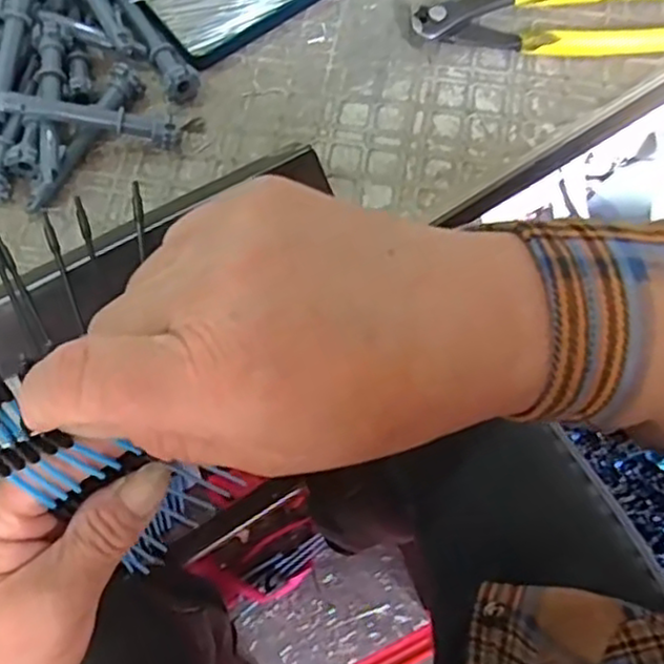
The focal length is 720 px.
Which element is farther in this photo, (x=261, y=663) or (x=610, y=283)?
(x=261, y=663)

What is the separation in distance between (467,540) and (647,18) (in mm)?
350

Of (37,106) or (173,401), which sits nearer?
(173,401)

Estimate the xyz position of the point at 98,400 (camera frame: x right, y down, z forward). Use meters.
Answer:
(-0.054, 0.016, 0.163)

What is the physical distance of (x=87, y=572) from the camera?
239 mm

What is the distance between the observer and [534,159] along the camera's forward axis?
1.278 feet

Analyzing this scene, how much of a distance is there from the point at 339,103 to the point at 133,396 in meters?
0.280

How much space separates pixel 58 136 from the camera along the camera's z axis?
37.1 centimetres

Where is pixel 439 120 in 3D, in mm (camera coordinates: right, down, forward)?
(58, -116, 393)

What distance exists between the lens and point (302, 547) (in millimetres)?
1031

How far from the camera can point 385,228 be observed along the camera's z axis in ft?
0.651

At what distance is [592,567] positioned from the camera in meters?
0.493

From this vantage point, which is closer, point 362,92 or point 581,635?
point 362,92

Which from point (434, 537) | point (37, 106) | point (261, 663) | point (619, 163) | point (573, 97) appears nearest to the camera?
point (37, 106)

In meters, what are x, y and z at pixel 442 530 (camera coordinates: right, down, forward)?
(0.077, 0.139, 0.518)

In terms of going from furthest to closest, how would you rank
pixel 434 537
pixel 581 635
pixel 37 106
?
1. pixel 434 537
2. pixel 581 635
3. pixel 37 106

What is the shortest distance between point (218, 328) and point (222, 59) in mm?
298

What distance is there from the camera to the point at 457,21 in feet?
1.315

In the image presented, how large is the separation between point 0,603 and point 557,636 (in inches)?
13.20

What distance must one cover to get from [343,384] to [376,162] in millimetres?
242

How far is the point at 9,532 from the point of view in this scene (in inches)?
9.27

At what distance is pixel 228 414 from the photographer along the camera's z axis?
0.162 meters

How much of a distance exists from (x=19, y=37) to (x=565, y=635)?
465mm
